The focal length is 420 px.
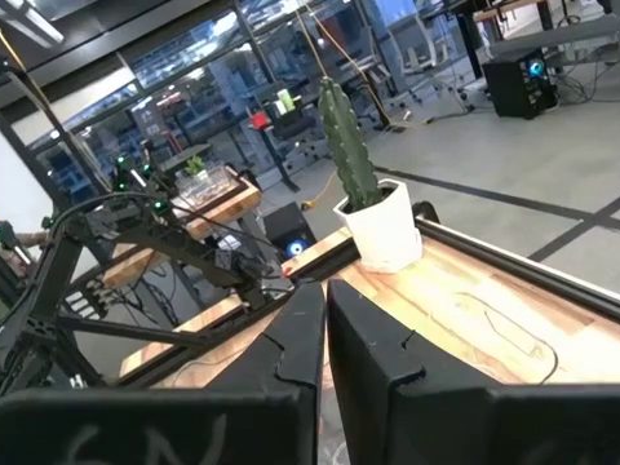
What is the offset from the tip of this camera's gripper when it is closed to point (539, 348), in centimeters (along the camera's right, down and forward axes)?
(27.5, 12.4, 41.6)

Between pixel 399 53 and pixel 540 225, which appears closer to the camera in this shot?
pixel 540 225

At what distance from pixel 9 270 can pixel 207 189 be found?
1590 mm

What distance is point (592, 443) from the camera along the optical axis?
0.037m

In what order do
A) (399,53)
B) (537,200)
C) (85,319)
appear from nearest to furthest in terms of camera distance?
(85,319), (537,200), (399,53)

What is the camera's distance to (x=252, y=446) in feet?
0.113

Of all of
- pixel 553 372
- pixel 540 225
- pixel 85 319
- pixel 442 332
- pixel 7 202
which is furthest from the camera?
pixel 7 202

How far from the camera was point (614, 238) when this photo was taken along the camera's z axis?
72.72 inches

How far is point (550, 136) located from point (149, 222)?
301.4 cm

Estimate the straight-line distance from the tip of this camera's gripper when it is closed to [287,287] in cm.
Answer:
78.5

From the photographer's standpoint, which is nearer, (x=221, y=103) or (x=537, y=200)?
(x=537, y=200)

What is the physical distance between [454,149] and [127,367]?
3150mm

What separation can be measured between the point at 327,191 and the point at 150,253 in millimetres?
2388

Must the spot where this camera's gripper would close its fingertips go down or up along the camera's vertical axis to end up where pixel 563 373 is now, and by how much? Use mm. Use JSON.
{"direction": "down", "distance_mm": 141}

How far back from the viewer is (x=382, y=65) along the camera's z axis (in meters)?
5.036

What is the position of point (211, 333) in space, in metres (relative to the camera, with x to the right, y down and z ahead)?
(-0.207, 0.211, 0.870)

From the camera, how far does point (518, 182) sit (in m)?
2.592

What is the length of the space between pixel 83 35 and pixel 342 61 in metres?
2.864

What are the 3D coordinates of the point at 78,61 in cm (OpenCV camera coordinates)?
(-250.0, -184.6, 437.7)

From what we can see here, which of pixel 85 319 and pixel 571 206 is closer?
pixel 85 319

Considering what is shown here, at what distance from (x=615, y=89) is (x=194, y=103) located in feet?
12.561

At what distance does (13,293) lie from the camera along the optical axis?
719mm

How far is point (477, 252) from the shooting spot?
0.732 meters

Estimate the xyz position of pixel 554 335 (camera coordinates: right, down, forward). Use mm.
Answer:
(302, 127, 531)

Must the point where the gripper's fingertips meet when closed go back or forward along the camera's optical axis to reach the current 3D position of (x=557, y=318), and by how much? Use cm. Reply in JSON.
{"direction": "forward", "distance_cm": 44.3}

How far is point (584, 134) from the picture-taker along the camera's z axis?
8.944 ft

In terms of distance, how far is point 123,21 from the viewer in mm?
4367
